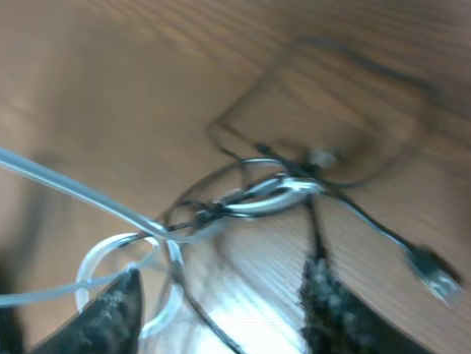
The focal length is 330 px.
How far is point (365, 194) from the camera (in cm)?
22.7
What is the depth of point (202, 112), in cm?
32.0
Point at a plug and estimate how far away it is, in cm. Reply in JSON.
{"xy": [434, 273], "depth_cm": 19.6}
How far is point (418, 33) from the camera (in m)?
0.234
